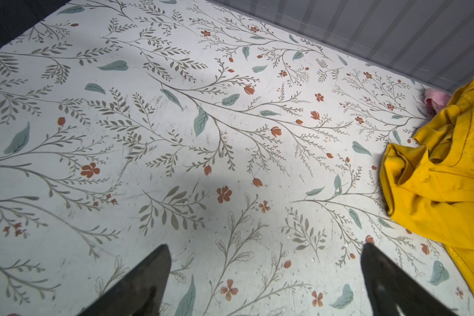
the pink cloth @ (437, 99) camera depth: 36.1 centimetres.
